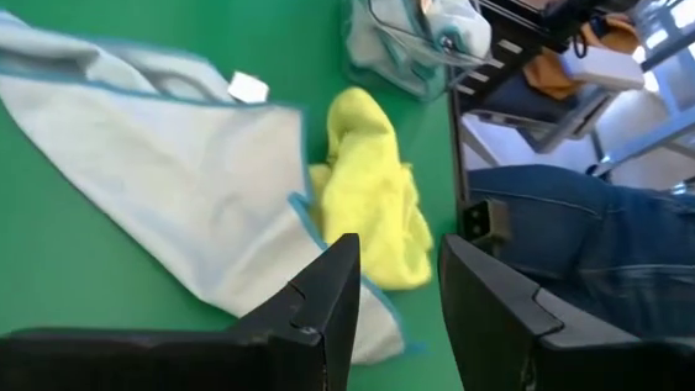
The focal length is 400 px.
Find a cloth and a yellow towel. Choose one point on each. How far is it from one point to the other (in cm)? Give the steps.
Cloth: pixel (183, 159), depth ≈ 33.7 cm
Yellow towel: pixel (364, 186), depth ≈ 34.9 cm
Offset across the image ≈ 15.6 cm
Depth offset = 34.9 - 33.7 = 1.2 cm
Straight-line distance = sqrt(offset across the image^2 + depth offset^2) = sqrt(15.6^2 + 1.2^2) = 15.6 cm
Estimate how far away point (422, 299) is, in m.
0.400
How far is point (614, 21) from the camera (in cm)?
105.4
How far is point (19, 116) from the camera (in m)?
0.310
